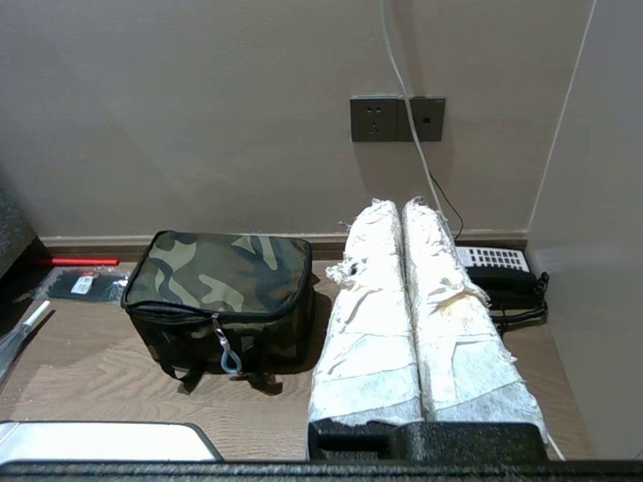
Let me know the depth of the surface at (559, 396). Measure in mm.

around 745 mm

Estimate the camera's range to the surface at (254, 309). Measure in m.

around 0.755 m

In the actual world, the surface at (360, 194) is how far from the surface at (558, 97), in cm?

around 42.5 cm

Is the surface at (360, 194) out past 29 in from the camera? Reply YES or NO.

YES

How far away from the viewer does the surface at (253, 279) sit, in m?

around 0.799 m

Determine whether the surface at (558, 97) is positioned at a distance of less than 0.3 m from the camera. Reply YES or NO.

NO

